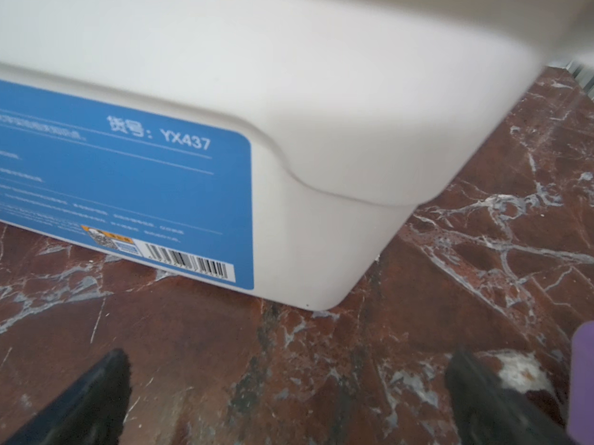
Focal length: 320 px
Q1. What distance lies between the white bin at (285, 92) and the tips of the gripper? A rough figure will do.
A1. Approx. 0.07 meters.

